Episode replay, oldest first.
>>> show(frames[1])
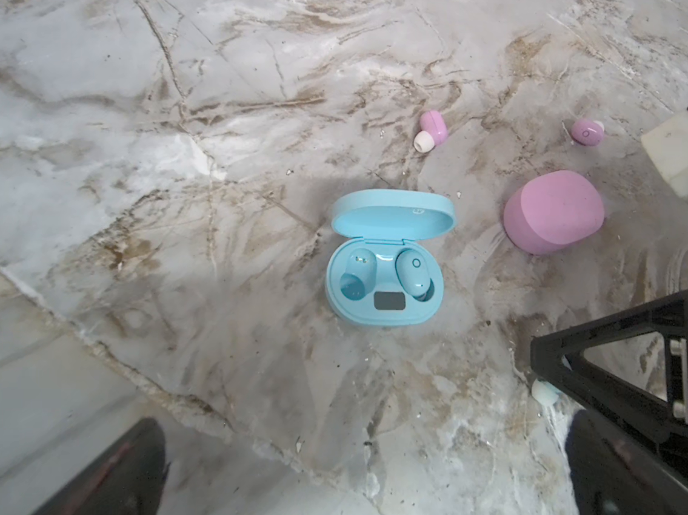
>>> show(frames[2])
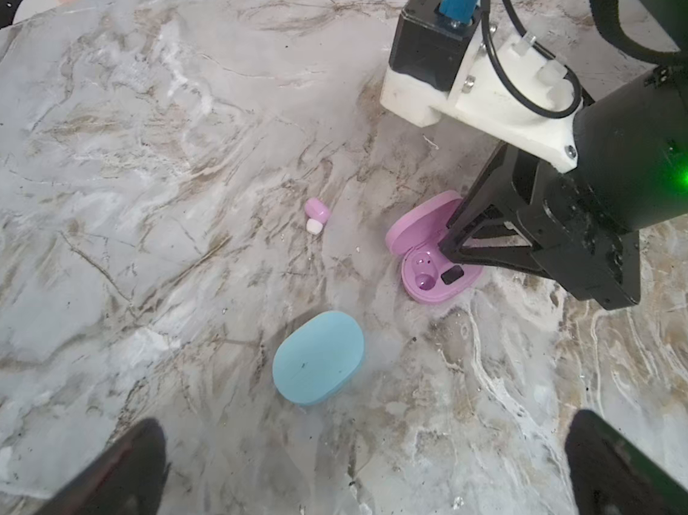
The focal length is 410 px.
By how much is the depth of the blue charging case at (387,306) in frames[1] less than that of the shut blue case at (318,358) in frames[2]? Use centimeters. 5.3 centimetres.
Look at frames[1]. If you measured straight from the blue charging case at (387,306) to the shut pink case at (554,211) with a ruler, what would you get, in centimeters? 11.3 centimetres.
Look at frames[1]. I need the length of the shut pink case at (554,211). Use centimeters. 6.2 centimetres.
